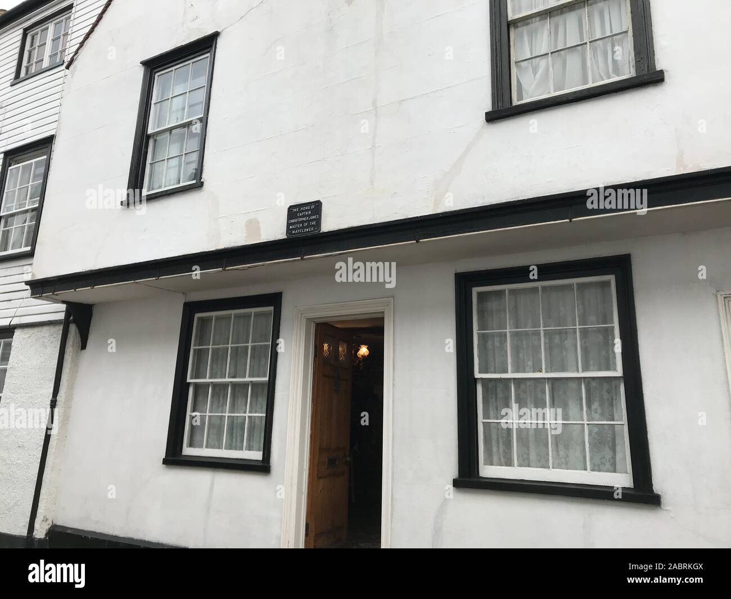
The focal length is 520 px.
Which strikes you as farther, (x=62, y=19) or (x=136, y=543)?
(x=62, y=19)

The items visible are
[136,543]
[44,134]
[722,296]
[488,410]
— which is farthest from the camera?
[44,134]

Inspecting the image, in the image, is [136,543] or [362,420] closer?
[136,543]

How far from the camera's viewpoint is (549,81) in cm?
505

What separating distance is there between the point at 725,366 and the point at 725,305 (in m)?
0.51

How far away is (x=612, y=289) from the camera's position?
186 inches

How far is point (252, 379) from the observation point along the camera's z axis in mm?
6430

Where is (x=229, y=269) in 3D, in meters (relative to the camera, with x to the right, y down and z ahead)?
(-1.59, -0.35, 6.03)

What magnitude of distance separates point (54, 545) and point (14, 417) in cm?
224

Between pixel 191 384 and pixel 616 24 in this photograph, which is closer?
pixel 616 24

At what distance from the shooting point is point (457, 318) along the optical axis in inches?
207

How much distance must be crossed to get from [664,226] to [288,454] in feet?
14.4

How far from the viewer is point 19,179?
9789mm

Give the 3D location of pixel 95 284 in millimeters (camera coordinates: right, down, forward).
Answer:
(-3626, -196, 6961)

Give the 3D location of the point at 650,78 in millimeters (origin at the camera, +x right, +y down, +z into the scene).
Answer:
(2377, -1844, 4328)

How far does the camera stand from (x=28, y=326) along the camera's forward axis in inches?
335

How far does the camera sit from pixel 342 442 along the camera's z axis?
22.5 feet

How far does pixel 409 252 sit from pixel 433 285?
50cm

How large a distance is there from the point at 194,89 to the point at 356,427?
6.60m

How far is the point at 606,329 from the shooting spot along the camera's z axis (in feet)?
15.4

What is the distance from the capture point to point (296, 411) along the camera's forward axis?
596 cm

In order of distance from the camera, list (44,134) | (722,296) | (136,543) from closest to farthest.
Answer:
(722,296), (136,543), (44,134)

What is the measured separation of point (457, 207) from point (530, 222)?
2.44 feet
